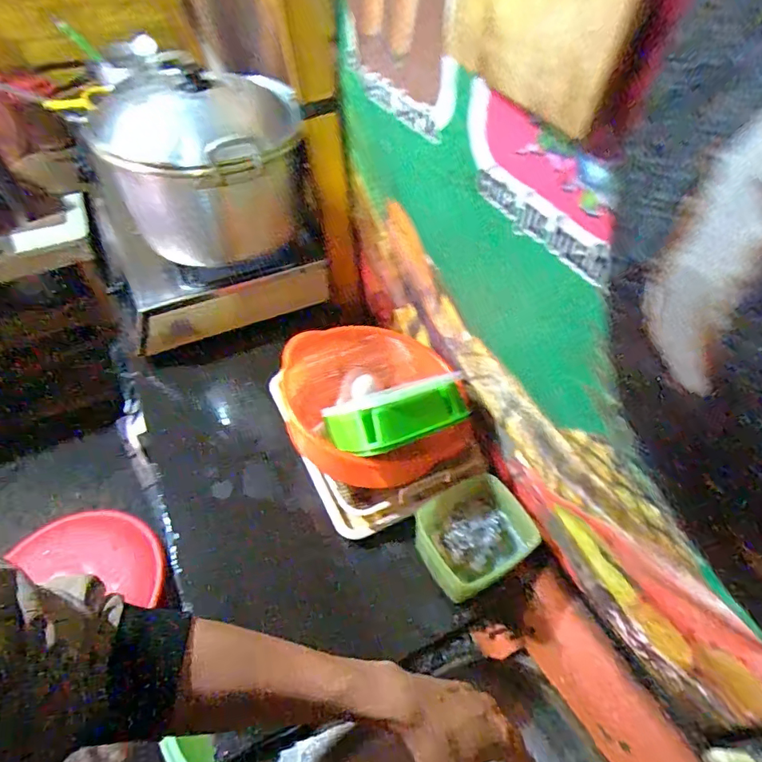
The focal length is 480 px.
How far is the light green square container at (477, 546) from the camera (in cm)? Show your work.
Opposite edges: (426, 568), (521, 505)
Actual size ≈ 14.9 cm
Size in the image = √((521 − 426)² + (568 − 505)²) = 114 px
Distance from the camera = focal length × actual size ÷ size in the image = 480 × 14.9 ÷ 114 = 62.7 cm
